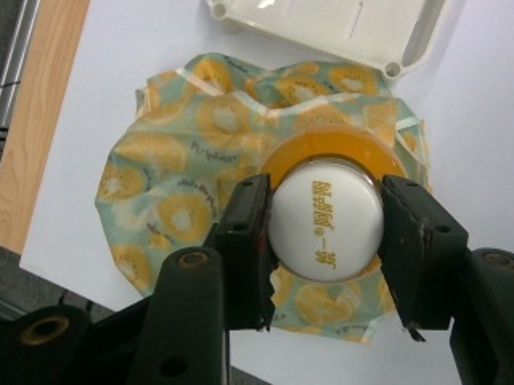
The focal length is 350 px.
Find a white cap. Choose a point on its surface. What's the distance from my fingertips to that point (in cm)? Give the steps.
Where the fingertips would meet: pixel (323, 215), depth ≈ 11.4 cm
White cap: pixel (325, 226), depth ≈ 9.4 cm
Forward = object depth - fingertip depth = 9.4 - 11.4 = -2.0 cm
Right of the fingertips ≈ -0.1 cm
Down from the fingertips ≈ 0.2 cm
Straight-line distance = √(forward² + right² + down²) = √((-2.0)² + (-0.1)² + 0.2²) = 2.0 cm
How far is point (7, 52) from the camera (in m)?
1.092
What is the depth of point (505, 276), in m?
0.065
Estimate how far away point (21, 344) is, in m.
0.054
